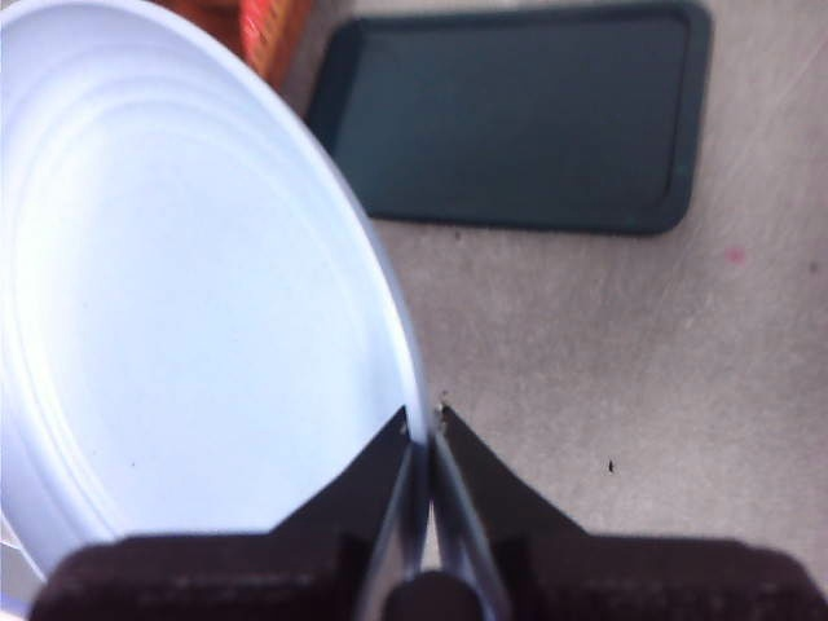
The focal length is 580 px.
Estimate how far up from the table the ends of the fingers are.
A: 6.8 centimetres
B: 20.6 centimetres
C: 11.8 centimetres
B
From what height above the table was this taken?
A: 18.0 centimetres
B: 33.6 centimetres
B
